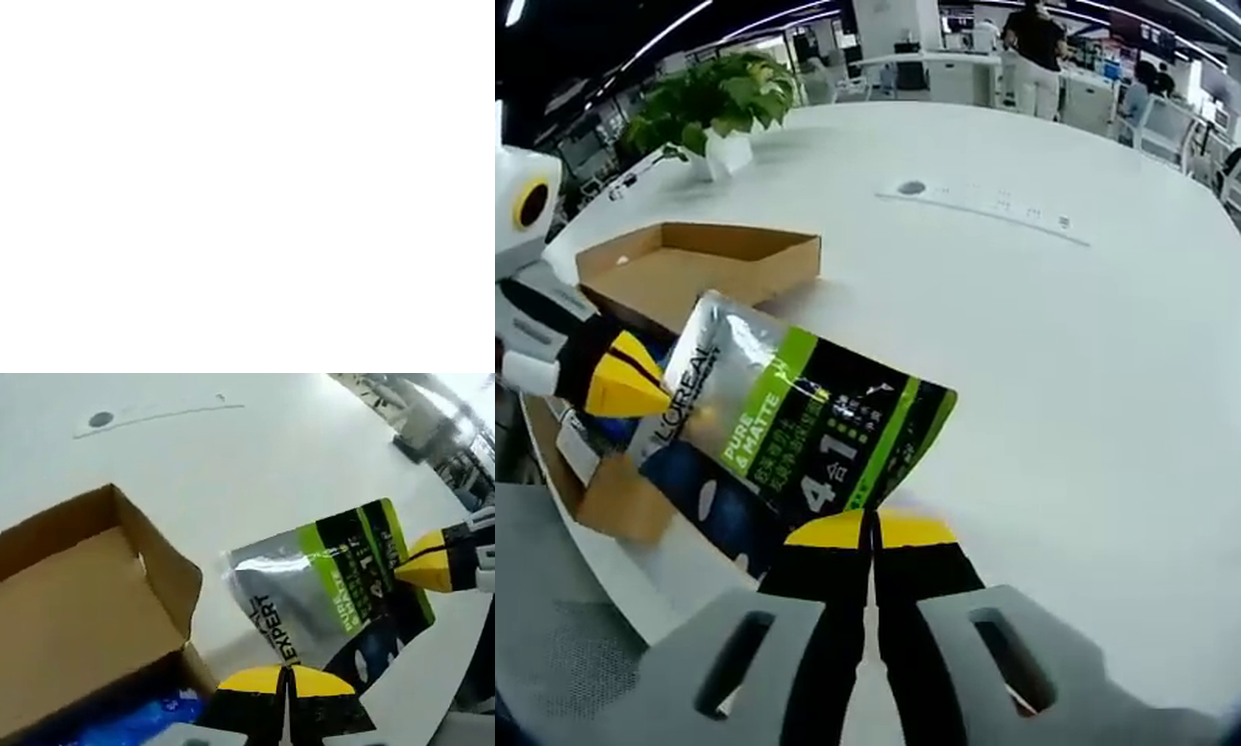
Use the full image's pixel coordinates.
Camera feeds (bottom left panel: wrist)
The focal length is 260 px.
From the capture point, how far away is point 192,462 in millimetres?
303

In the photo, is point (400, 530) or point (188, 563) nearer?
point (188, 563)

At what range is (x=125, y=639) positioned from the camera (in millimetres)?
121

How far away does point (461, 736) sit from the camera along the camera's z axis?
17.3 cm

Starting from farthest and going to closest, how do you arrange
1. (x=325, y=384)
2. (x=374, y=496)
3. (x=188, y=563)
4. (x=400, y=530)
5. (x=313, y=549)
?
(x=325, y=384) > (x=374, y=496) > (x=400, y=530) > (x=313, y=549) > (x=188, y=563)

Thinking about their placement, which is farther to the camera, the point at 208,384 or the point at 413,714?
the point at 208,384

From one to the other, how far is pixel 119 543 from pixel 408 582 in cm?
23.5

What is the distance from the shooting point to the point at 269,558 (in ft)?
0.463

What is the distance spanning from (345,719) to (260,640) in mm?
160

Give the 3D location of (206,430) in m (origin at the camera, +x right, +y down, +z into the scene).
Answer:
(-0.065, -0.185, 0.342)

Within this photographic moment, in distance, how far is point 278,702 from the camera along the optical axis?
3.02 inches

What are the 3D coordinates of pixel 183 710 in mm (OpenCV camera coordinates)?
(-43, 94, 140)

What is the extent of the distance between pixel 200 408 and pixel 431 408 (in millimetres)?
1881

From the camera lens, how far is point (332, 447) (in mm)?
407

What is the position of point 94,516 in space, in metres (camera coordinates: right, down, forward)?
(-0.138, -0.035, 0.199)

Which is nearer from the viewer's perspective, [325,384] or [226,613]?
[226,613]

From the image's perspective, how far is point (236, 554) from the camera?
13.6 cm

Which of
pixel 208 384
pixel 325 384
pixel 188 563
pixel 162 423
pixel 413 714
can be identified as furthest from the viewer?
pixel 325 384

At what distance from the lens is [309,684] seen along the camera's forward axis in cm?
8.5

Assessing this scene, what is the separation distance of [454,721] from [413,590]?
0.728 ft

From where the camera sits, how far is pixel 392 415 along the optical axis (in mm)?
1979

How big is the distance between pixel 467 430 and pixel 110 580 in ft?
3.175

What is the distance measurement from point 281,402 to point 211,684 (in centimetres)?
50.1
